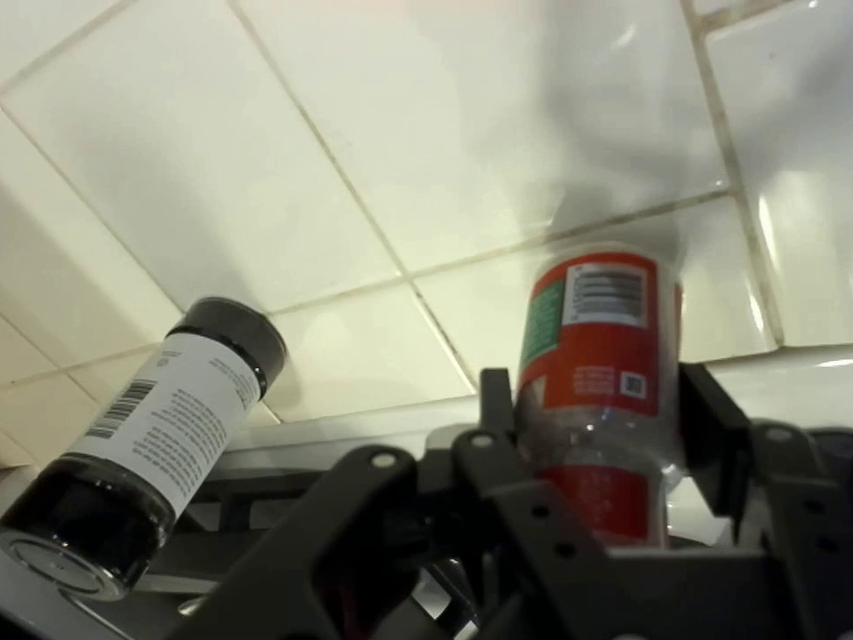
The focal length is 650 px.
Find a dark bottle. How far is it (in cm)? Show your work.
Pixel: (140, 436)
Edges: (105, 410), (198, 488)
Span in the image = sqrt((198 - 105)^2 + (488 - 410)^2) = 121 px
Physical span: about 4.1 cm
Distance from the camera = focal length * physical span / span in the image = 650 * 4.1 / 121 = 22.0 cm
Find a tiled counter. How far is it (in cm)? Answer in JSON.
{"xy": [331, 259], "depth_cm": 23.8}
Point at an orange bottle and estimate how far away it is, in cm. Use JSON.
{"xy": [593, 356], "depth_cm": 14.6}
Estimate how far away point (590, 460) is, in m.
0.14
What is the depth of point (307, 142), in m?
0.21
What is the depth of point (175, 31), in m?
0.19
